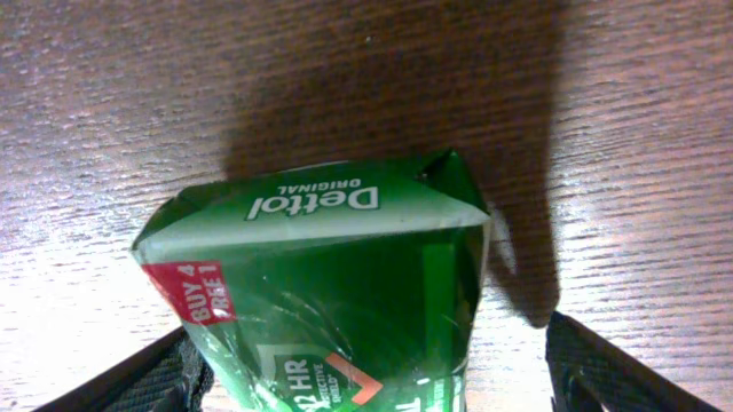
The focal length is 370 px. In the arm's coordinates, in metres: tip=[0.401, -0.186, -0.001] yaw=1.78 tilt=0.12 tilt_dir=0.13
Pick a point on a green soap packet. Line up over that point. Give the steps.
Green soap packet: at (312, 262)
Going straight down, the gripper lands at: (362, 317)
Error right in the image: about -0.007 m
Error up in the image: about 0.043 m
Image right, in the arm's axes = (cos(yaw), sin(yaw)) = (cos(1.78), sin(1.78)) = (-0.208, 0.978)
Image up, in the arm's axes = (-sin(yaw), cos(yaw)) = (-0.978, -0.208)
Move = error right * image right + error up * image up = -0.007 * (-0.208, 0.978) + 0.043 * (-0.978, -0.208) = (-0.041, -0.016) m
Target = tip + move = (0.401, -0.186) + (-0.041, -0.016) = (0.360, -0.202) m
Length of the move = sqrt((-0.041)^2 + (-0.016)^2) = 0.044 m
Lined up before the move (within 0.02 m)? 0.044 >= 0.02, so no
